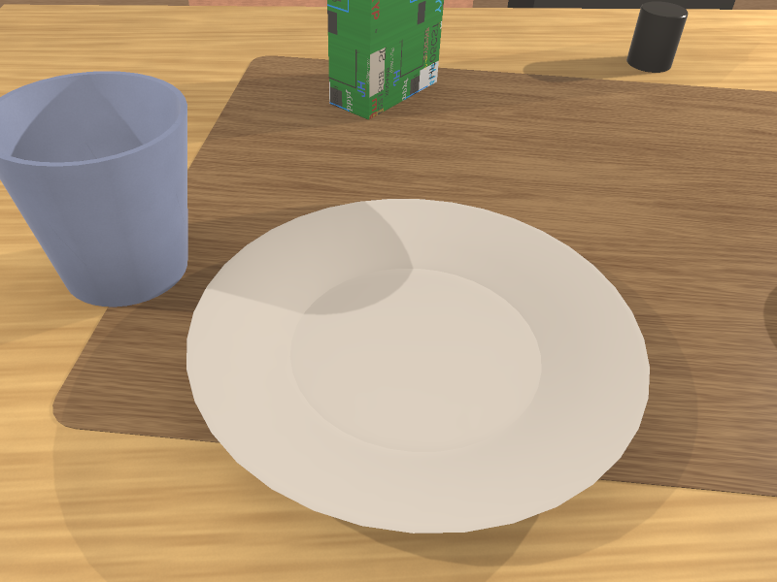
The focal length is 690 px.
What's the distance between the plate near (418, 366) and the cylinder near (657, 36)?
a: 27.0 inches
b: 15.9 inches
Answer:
b: 15.9 inches
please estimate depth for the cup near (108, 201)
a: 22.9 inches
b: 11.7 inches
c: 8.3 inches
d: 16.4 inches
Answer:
b: 11.7 inches
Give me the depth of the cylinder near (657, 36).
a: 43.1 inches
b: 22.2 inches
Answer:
b: 22.2 inches
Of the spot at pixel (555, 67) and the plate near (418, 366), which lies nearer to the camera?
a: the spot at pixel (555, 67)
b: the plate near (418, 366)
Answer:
b: the plate near (418, 366)
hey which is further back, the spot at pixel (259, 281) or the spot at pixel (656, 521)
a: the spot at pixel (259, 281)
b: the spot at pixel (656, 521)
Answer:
a: the spot at pixel (259, 281)
